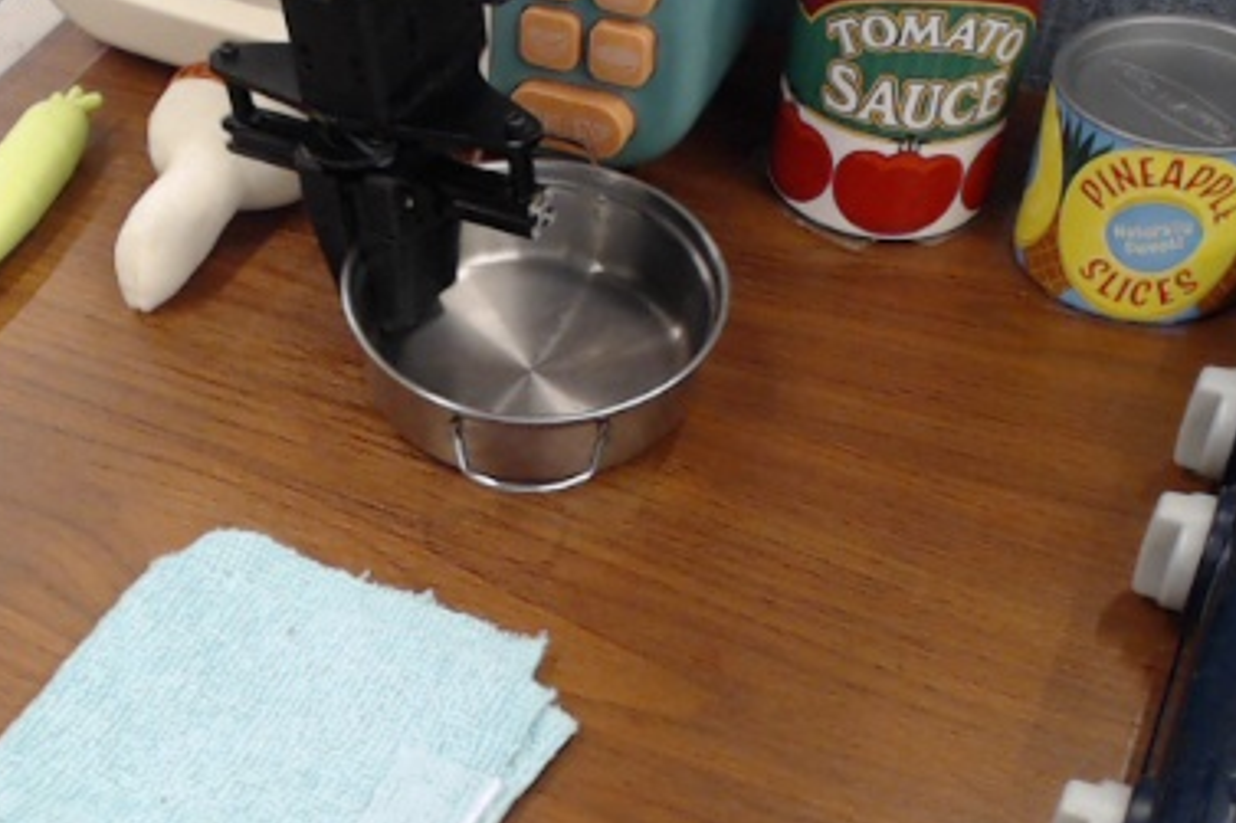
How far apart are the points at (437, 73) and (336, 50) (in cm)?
2.9
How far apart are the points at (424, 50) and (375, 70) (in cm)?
1.8
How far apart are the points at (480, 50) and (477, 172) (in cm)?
3.3
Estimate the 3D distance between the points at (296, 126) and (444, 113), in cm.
5.6
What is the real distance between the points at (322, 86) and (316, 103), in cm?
0.6
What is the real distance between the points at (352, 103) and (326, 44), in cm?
1.6
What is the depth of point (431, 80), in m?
0.495
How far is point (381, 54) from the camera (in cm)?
47.5
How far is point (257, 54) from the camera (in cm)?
51.9
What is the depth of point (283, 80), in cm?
50.7
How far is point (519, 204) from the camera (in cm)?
48.7
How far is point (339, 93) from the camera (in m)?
0.490
